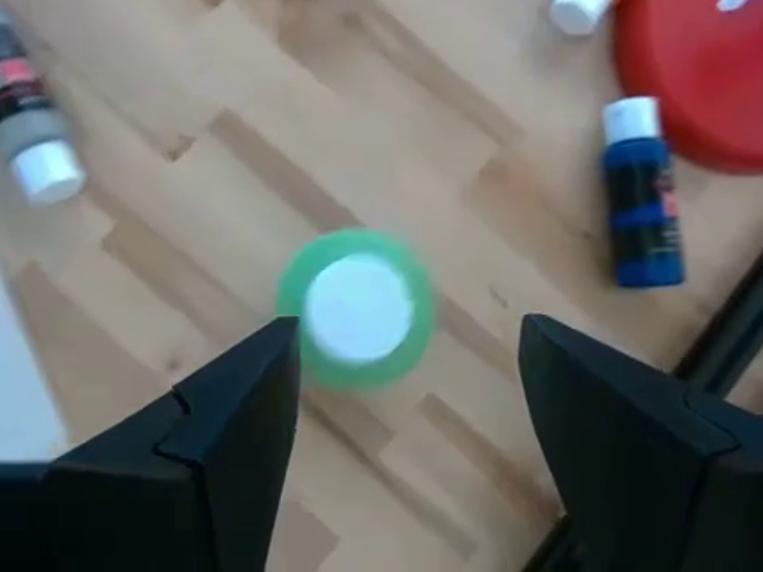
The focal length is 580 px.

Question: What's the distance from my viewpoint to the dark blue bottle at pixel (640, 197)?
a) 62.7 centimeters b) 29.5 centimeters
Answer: b)

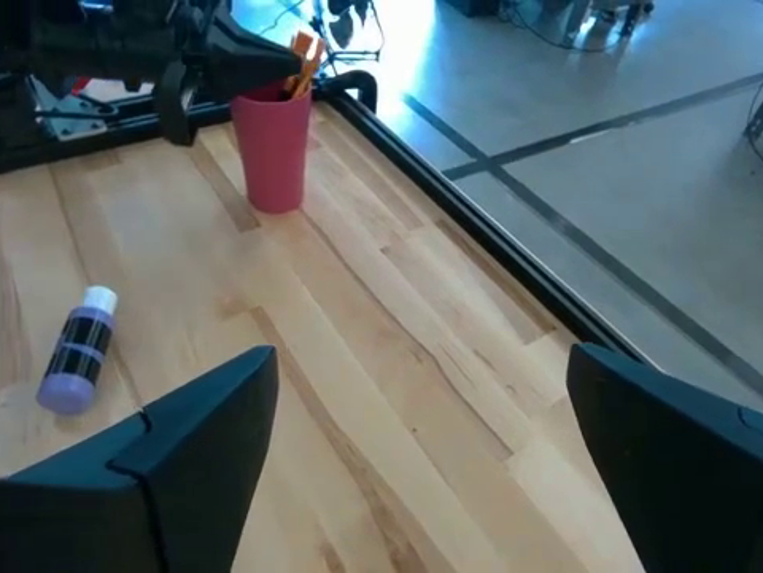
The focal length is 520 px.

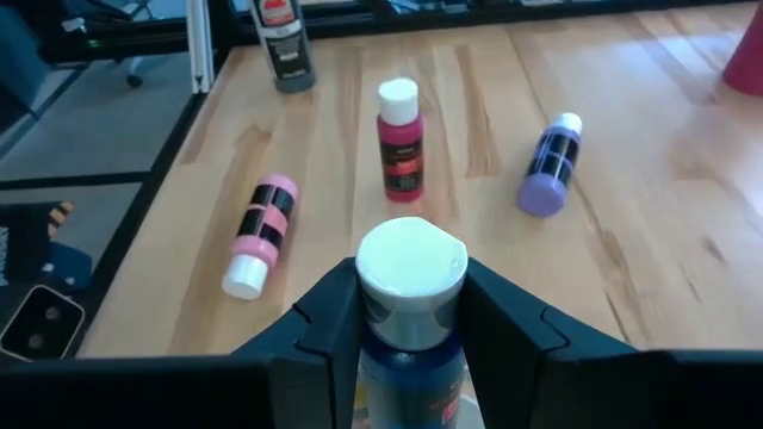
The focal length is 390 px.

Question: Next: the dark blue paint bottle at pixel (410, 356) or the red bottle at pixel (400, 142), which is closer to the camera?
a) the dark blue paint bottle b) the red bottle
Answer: a)

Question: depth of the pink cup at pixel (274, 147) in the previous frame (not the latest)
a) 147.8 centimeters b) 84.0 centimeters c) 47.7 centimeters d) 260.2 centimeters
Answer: c)

